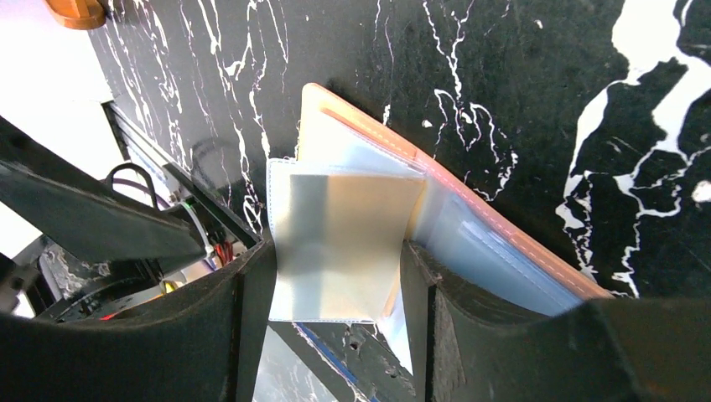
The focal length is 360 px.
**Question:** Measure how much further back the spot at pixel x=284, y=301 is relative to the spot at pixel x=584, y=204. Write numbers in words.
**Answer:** six centimetres

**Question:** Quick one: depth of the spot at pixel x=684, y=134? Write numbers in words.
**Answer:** seven centimetres

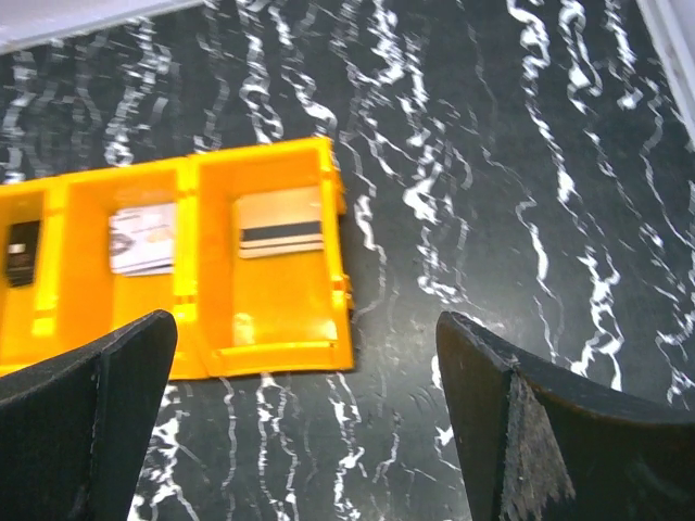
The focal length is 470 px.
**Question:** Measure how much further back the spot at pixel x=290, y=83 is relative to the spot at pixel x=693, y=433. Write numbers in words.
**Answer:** forty-four centimetres

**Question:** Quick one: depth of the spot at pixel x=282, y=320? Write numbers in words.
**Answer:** forty-two centimetres

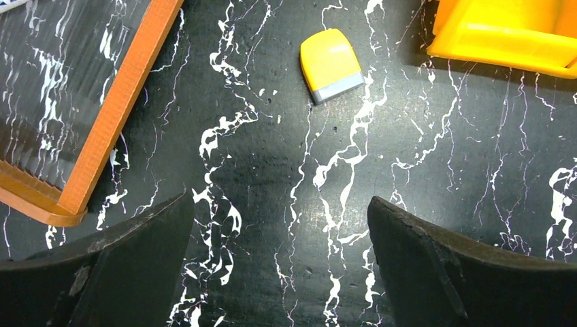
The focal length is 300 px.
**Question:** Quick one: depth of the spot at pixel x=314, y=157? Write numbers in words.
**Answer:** twenty-seven centimetres

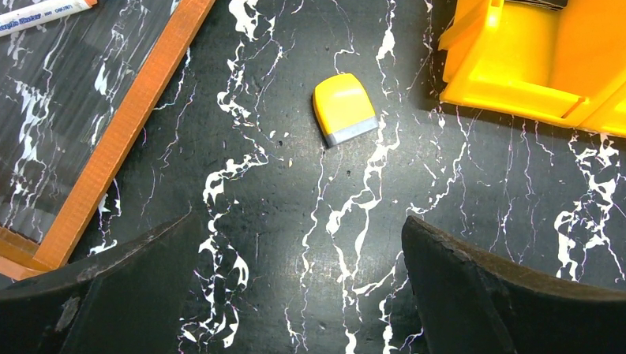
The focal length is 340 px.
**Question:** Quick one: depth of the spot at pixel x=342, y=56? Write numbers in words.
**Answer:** thirty centimetres

